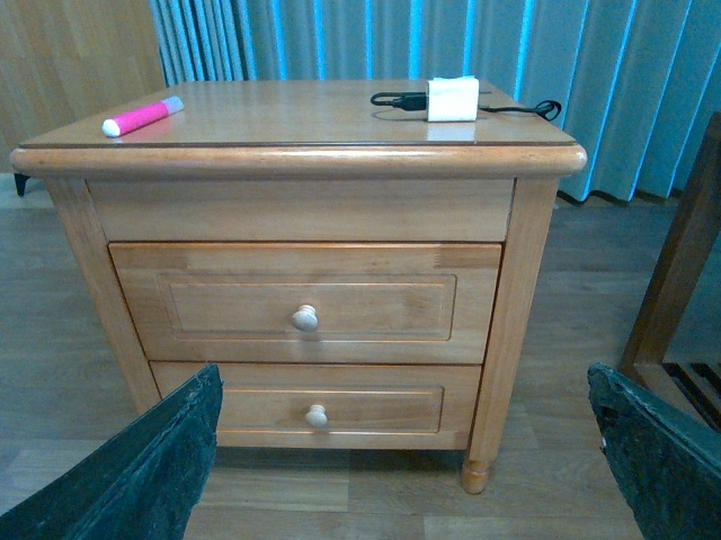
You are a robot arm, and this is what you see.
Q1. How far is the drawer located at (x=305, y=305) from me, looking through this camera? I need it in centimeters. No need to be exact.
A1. Looks like 45 centimeters.

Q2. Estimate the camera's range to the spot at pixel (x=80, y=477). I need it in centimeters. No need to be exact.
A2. The depth is 6 centimeters.

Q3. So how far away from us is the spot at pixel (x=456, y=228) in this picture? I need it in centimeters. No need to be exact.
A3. Around 40 centimeters.

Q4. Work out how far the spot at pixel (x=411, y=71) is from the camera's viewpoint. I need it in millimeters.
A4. About 1371 millimeters.

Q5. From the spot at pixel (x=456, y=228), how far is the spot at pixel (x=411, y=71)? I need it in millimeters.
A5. Best guess: 1134 millimeters.

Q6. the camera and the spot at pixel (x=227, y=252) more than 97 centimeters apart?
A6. no

